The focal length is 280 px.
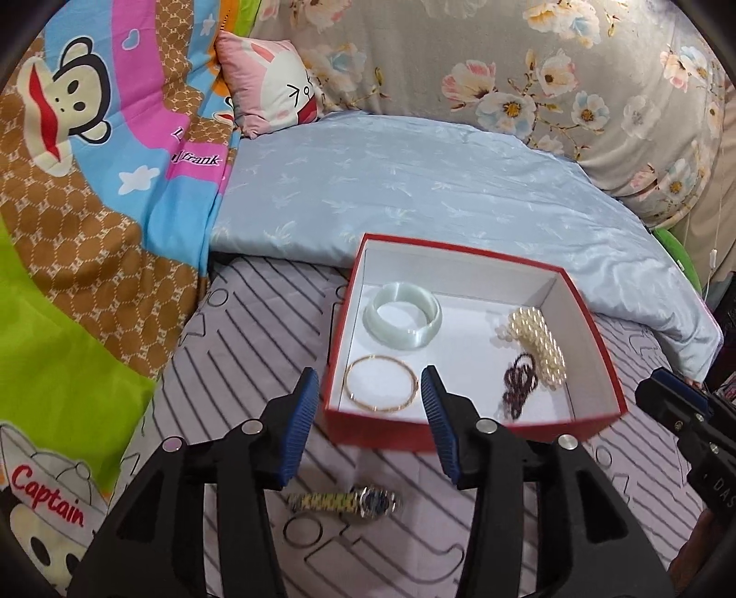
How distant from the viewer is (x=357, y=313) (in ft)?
0.914

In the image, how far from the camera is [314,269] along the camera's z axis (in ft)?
1.041

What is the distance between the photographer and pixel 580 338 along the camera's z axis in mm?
220

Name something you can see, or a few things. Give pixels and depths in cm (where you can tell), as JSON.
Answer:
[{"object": "light blue quilt", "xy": [414, 184], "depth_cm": 44.1}, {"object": "monkey-print blanket", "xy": [92, 184]}, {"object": "pearl strand", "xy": [538, 343]}, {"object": "pink rabbit cushion", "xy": [272, 92], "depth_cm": 58.3}, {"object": "thin gold bangle", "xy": [381, 389]}, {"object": "wristwatch", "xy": [347, 502], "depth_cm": 14.5}]

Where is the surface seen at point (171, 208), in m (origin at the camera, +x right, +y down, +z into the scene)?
(-0.258, -0.119, 0.293)

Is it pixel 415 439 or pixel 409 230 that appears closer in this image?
pixel 415 439

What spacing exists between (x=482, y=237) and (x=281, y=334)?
0.275 metres

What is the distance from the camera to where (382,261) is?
11.37 inches

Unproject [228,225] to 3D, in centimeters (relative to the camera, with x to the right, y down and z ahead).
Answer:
(-17.2, -9.0, 31.0)

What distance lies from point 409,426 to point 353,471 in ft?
0.216

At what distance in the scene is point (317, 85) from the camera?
2.555ft

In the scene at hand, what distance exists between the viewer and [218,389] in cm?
20.1

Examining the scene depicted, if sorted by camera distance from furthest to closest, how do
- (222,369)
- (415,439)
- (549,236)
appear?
(549,236)
(222,369)
(415,439)

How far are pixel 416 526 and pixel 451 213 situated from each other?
1.232 feet

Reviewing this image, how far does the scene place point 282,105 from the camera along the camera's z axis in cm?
63.1

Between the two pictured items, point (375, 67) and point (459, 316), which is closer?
point (459, 316)

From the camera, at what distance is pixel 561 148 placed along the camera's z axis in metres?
0.788

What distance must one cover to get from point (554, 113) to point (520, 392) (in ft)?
3.393
